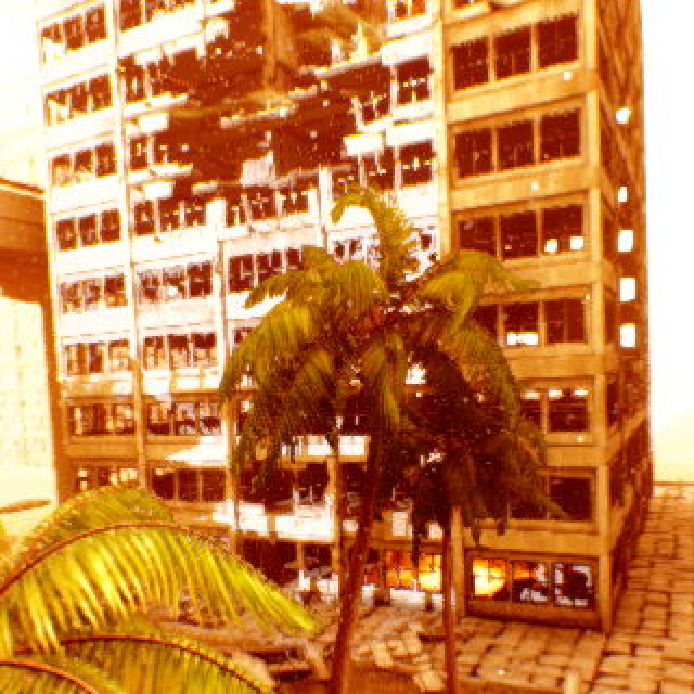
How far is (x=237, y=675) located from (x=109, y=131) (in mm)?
31380

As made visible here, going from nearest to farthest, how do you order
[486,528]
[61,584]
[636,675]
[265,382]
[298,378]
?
1. [61,584]
2. [298,378]
3. [265,382]
4. [636,675]
5. [486,528]

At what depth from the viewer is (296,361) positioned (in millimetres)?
14353

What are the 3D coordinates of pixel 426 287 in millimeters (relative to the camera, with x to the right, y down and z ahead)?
(1442, -1028, 13128)

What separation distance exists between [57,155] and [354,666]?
27356 mm

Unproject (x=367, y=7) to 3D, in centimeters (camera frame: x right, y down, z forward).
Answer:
(83, -1480, 3268)

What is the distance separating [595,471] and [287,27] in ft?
86.2

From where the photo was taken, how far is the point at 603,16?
1039 inches

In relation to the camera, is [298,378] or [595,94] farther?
[595,94]

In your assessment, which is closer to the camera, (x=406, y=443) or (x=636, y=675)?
(x=406, y=443)

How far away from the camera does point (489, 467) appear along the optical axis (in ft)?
49.7

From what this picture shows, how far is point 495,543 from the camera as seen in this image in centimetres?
2440

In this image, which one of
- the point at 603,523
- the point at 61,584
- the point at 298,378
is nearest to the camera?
the point at 61,584

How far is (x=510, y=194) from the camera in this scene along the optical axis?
24.5 meters

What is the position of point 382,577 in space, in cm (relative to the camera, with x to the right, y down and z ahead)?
(137, 914, 2641)

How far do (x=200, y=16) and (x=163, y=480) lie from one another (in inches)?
943

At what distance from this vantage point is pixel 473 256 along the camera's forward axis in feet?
51.4

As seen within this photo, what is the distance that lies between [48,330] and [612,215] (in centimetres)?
3573

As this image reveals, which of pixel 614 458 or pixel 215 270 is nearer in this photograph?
pixel 614 458

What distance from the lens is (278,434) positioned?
41.2 ft

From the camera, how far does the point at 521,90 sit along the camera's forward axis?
24.4 m

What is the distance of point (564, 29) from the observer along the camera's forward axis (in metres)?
26.4

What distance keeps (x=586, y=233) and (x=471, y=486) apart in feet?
42.1
